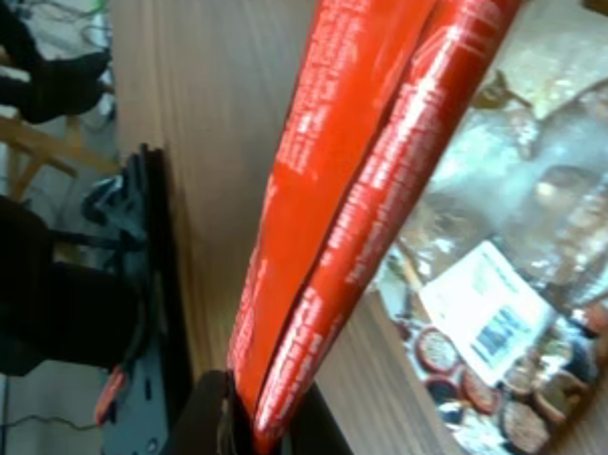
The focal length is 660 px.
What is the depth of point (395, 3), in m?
0.07
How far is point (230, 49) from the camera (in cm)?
52.4
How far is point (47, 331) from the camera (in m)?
0.38
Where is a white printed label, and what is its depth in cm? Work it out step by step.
Position in the image: (490, 313)
Edge pixels: (449, 270), (524, 351)
Size in pixels = √((524 − 449)² + (351 − 270)²) = 110 px
Physical size ≈ 4.4 cm
Depth = focal length × physical size ÷ size in pixels = 660 × 4.4 ÷ 110 = 26.4 cm
